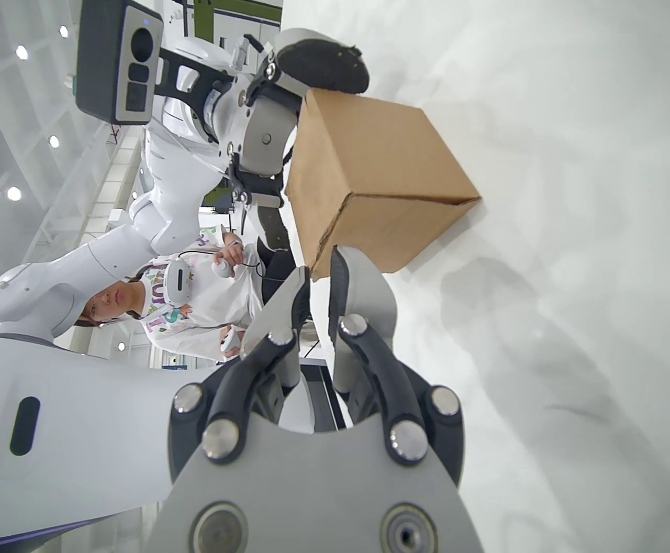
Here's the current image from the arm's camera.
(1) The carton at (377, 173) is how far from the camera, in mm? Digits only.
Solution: 119
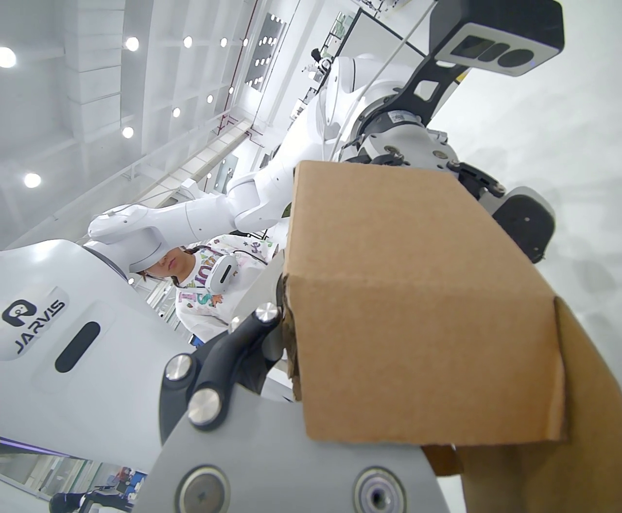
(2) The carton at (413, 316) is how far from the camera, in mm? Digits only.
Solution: 59
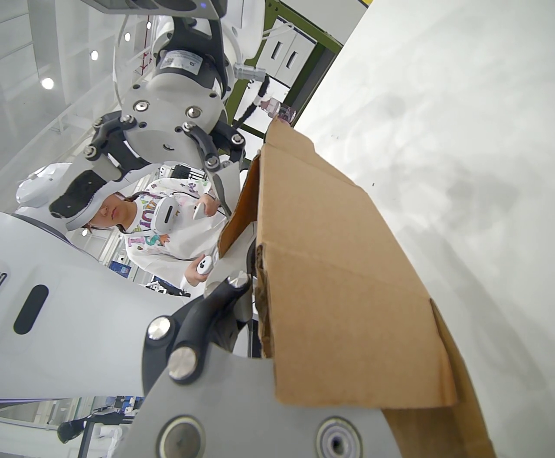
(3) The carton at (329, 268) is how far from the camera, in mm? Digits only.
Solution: 76
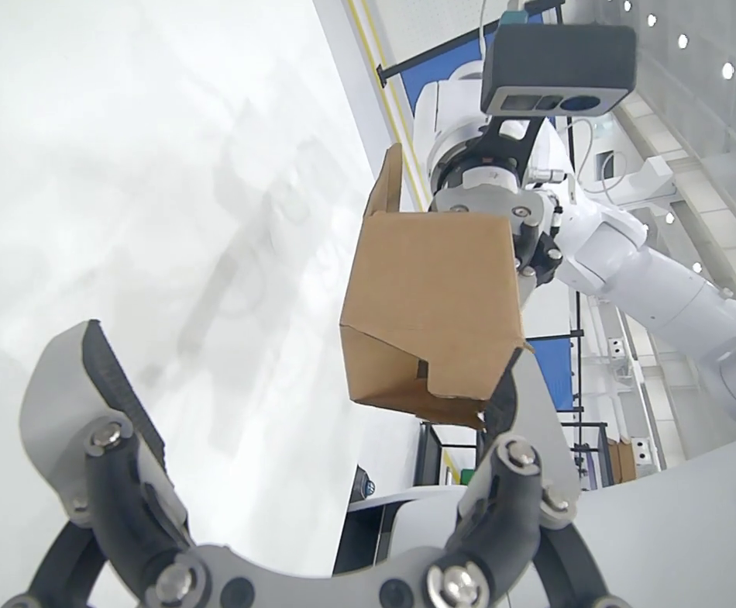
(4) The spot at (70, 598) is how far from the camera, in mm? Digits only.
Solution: 58
